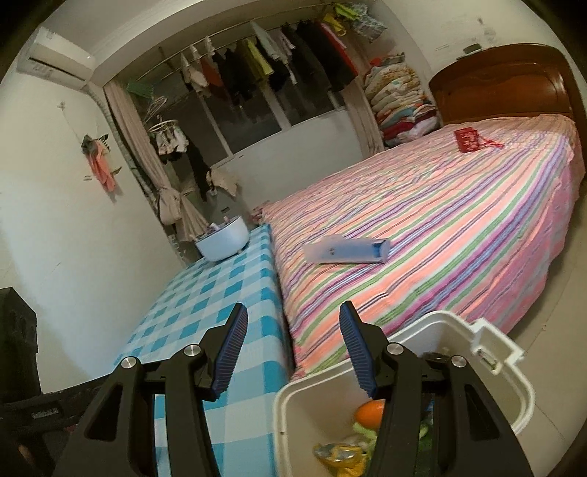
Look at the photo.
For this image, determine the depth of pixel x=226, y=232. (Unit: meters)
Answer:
0.800 meters or so.
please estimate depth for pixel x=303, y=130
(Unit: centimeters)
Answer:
256.9 centimeters.
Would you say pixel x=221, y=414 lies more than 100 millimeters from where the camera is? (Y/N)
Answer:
Y
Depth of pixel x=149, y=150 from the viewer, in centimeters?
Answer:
The camera is 150.0 centimeters from pixel x=149, y=150.
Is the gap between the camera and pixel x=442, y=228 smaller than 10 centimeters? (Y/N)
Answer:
N
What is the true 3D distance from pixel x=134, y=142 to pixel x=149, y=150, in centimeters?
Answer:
approx 16.8 centimeters
